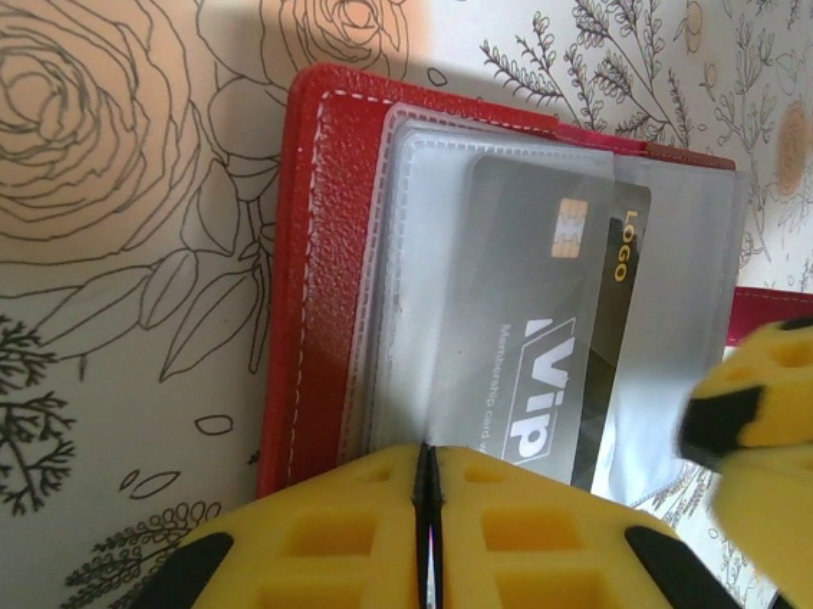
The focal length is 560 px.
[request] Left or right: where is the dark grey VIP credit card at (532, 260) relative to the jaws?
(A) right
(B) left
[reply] A
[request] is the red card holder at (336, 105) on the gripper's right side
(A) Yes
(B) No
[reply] B
